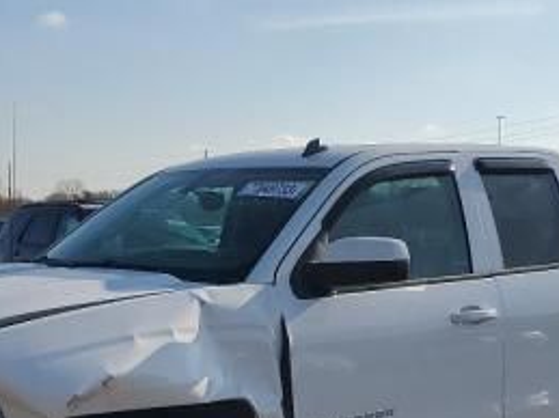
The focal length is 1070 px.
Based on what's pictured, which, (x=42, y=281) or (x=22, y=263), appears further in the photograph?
(x=22, y=263)

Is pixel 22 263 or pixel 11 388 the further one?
pixel 22 263

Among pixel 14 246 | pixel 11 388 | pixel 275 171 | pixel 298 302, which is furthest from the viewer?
pixel 14 246

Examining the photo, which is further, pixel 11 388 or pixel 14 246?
pixel 14 246

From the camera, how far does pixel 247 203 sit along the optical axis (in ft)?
15.1

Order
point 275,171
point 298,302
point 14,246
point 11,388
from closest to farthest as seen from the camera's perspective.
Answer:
point 11,388 < point 298,302 < point 275,171 < point 14,246

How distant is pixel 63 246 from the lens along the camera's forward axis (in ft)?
16.7

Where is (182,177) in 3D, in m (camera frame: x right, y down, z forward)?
(-0.48, -0.15, 5.27)

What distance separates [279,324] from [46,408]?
1.01m

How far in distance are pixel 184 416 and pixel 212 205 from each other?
118cm

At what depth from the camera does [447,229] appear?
4838 millimetres

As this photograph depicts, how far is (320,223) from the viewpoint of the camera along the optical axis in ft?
14.1

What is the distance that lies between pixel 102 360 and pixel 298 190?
1.37 meters

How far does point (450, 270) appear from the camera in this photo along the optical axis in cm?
472

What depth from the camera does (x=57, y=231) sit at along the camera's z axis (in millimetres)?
12392

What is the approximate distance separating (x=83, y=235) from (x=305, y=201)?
134 cm

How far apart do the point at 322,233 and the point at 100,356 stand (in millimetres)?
1202

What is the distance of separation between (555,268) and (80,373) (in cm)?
264

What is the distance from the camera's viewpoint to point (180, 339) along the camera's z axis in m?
3.66

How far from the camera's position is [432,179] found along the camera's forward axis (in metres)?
4.88

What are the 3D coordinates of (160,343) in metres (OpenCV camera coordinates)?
(-0.40, 0.46, 3.60)

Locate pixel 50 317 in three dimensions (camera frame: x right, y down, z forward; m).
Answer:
(-0.76, 0.36, 3.50)

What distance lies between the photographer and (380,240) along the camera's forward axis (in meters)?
3.99
